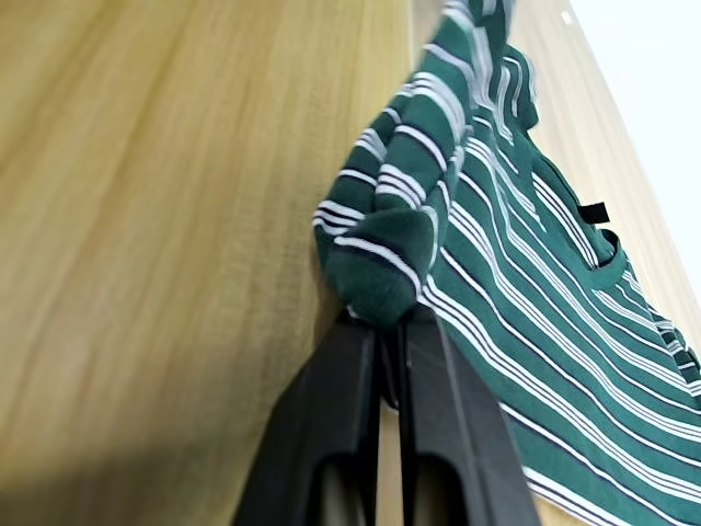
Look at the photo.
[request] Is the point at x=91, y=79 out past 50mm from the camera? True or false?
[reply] true
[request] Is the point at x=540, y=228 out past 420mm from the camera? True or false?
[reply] false
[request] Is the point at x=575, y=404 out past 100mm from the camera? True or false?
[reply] true
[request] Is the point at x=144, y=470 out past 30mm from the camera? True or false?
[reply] true
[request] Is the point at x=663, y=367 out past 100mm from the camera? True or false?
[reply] true
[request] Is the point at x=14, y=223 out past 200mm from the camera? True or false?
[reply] false
